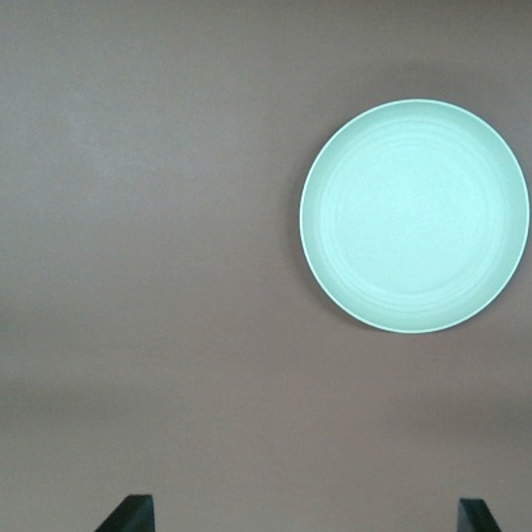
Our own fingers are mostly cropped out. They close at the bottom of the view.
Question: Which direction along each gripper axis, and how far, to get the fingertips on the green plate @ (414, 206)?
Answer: right: 84 millimetres, up: 135 millimetres, forward: 376 millimetres

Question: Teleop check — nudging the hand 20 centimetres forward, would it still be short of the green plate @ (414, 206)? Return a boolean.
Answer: true

